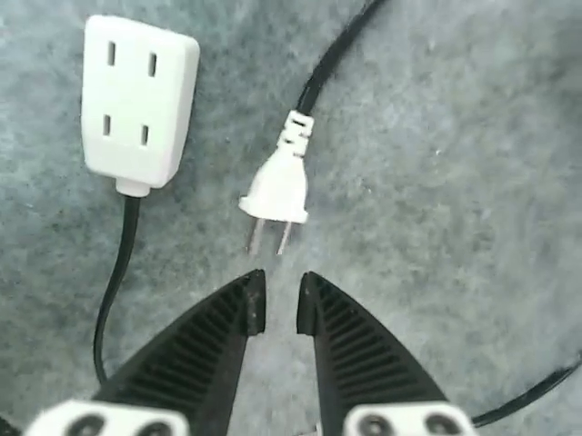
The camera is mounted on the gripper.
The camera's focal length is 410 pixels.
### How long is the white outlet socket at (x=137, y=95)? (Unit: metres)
0.057 metres

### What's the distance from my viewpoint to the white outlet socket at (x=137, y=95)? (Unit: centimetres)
12.7 centimetres

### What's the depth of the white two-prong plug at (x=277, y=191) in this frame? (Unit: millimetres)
146 millimetres

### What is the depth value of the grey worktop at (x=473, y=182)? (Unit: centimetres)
15.7 centimetres

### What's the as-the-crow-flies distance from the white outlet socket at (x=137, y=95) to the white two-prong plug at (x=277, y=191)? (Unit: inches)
2.1 inches

